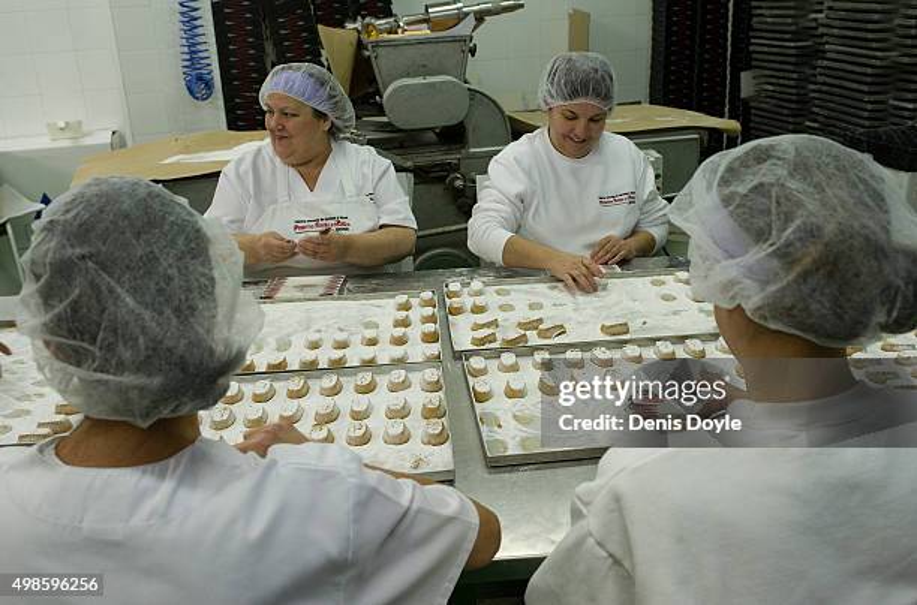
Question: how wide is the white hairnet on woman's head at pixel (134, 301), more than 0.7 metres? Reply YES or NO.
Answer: NO

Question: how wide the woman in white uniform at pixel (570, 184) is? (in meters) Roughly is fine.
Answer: approximately 0.4 metres

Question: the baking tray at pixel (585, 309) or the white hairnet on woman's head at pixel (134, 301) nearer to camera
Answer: the white hairnet on woman's head

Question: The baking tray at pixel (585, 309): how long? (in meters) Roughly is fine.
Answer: approximately 0.5 metres

